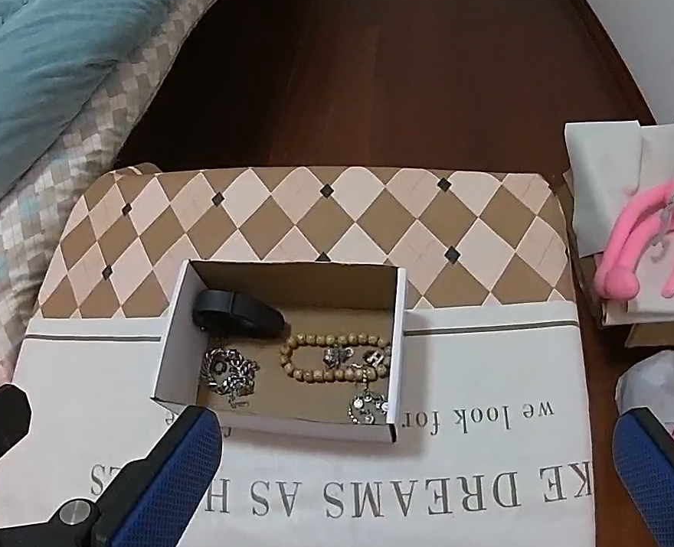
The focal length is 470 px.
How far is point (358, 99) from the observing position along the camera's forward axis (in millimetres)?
1221

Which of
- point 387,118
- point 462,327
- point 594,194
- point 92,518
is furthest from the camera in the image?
point 387,118

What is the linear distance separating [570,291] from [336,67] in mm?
1131

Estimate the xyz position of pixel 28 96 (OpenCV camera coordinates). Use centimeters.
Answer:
(-41.7, -22.6, 49.4)

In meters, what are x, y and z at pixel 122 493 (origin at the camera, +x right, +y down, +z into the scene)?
(-0.044, 0.042, 0.079)

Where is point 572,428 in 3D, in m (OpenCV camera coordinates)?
(0.186, 0.127, 0.332)

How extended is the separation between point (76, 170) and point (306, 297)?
422 millimetres

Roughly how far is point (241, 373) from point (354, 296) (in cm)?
11.7

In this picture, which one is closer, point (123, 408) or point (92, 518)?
point (92, 518)

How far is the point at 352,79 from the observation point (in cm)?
127.4

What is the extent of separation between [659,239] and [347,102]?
2.824 ft

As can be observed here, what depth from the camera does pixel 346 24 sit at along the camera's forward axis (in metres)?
1.44

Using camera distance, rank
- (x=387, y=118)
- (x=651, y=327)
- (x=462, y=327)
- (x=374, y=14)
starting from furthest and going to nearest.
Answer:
(x=374, y=14) → (x=387, y=118) → (x=651, y=327) → (x=462, y=327)

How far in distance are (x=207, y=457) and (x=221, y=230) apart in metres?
0.39

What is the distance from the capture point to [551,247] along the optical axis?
1.368ft

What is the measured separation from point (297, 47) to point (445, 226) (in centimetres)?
119.2

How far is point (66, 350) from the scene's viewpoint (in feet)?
1.42

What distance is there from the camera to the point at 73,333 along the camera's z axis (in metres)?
0.44

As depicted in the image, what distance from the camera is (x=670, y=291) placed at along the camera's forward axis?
0.61 meters

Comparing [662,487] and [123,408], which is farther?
[123,408]

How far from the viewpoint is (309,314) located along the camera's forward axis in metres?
0.41

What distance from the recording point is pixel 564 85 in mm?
1181

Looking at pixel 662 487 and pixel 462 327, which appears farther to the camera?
pixel 462 327
